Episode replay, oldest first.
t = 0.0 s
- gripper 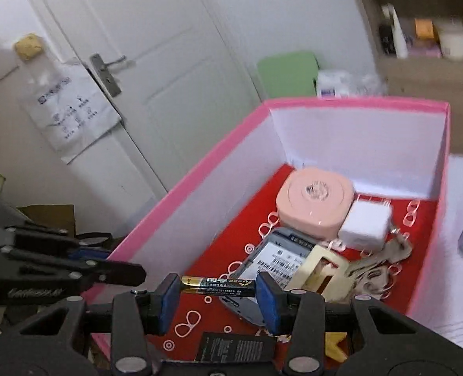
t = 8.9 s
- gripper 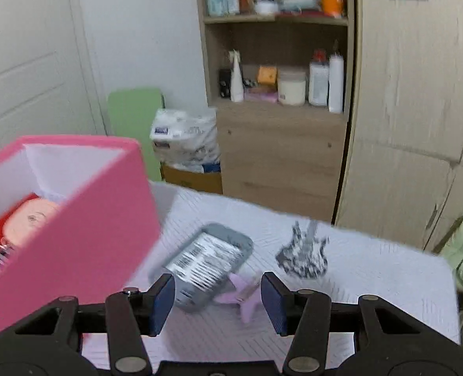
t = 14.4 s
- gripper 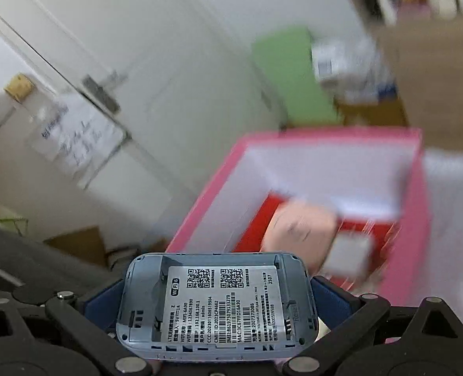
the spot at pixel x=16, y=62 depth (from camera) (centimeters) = 82.5
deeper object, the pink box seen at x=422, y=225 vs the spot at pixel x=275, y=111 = spot at pixel x=275, y=111
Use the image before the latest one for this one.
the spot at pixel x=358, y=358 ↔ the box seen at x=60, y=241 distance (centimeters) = 16.0
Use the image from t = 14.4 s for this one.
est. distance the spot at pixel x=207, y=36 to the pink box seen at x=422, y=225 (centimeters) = 147.9
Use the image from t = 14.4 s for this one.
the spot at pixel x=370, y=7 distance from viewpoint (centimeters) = 74.5
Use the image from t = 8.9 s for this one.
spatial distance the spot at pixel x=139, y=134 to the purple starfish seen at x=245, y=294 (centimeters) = 142.8
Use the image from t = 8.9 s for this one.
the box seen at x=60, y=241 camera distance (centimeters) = 14.8
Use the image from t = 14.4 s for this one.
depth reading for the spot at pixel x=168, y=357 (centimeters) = 8.7
